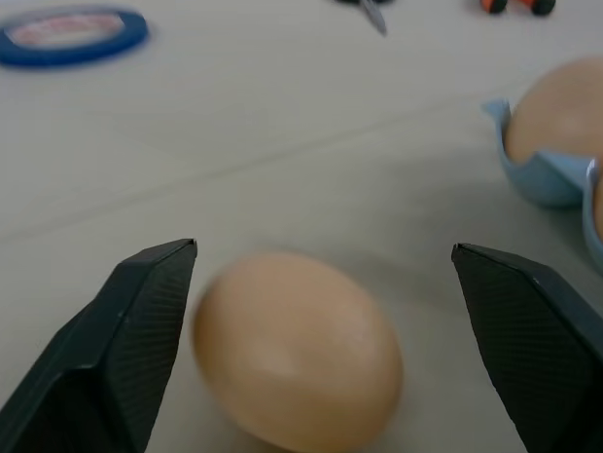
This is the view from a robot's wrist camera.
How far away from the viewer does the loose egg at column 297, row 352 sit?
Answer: 7.7 cm
